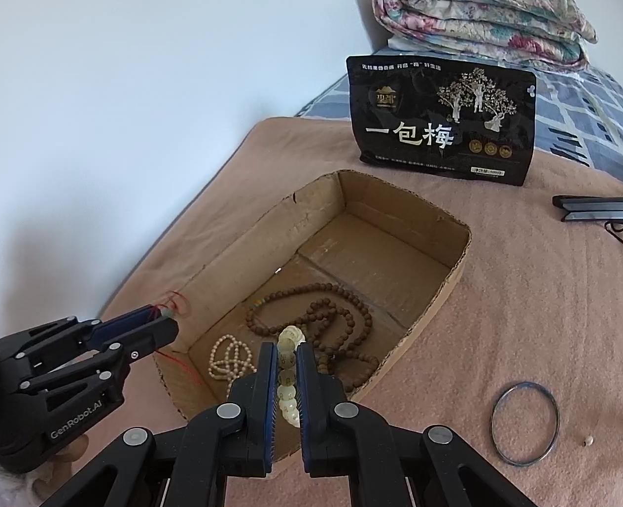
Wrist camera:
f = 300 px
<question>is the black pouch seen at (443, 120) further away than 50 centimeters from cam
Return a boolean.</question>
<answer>False</answer>
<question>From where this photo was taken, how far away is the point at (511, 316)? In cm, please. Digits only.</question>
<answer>22.9</answer>
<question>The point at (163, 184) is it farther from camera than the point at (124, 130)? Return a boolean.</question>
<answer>True</answer>
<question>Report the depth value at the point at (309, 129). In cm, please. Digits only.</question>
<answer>50.5</answer>
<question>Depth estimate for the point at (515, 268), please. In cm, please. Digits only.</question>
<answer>25.8</answer>
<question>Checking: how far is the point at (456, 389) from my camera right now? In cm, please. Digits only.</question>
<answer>20.5</answer>
